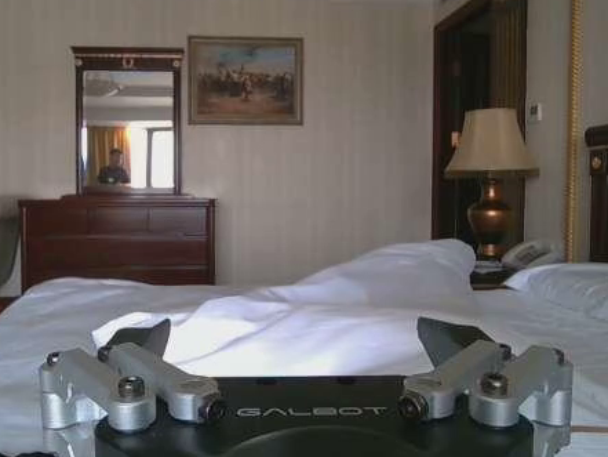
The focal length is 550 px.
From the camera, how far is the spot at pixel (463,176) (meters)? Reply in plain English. The distance between the lens and the spot at pixel (463,176) is 2.68m.
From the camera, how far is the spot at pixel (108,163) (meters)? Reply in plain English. The distance between the lens and the spot at pixel (108,163) is 3.52m.
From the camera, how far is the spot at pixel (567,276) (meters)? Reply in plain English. The distance between the lens and the spot at pixel (567,276) is 1.80m.
